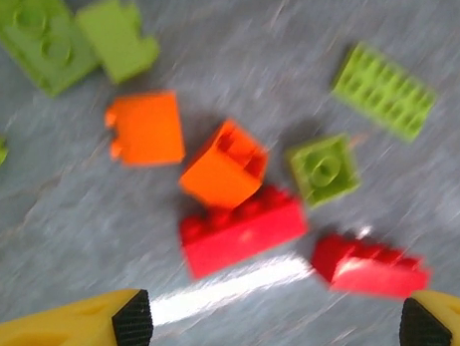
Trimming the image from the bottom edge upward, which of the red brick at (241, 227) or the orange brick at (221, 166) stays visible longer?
The orange brick.
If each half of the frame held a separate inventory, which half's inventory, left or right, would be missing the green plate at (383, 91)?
Left.
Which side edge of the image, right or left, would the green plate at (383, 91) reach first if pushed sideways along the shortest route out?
Right.
